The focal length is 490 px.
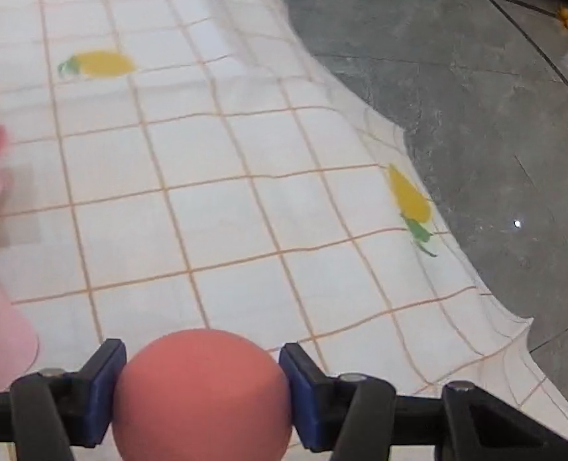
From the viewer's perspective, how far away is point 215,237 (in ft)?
0.839

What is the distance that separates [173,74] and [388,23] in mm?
1271

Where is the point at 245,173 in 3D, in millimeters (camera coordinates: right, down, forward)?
(-22, -32, 284)

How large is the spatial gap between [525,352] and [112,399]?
331mm

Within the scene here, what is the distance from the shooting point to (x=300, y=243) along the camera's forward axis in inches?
10.72

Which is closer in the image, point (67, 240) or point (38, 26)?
point (67, 240)

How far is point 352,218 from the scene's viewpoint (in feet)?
0.970

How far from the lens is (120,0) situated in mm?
344

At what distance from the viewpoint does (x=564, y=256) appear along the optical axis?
110.0 centimetres

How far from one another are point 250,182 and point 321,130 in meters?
0.072

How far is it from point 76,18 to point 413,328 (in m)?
0.308

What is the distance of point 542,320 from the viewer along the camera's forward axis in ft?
3.115

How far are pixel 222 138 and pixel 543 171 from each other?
1260 mm

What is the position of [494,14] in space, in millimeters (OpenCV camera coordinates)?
(926, -903, 1851)

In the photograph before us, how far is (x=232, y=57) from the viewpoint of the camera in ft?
1.076

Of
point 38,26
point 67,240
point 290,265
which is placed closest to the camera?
point 67,240

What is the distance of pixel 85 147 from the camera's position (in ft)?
0.847

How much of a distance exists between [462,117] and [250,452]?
1288 millimetres

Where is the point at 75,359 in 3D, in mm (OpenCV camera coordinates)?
(-90, 57, 198)

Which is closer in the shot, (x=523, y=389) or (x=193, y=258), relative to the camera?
(x=193, y=258)

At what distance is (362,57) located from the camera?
4.004ft

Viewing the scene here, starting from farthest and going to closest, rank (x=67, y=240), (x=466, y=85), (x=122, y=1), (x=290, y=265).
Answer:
(x=466, y=85)
(x=122, y=1)
(x=290, y=265)
(x=67, y=240)
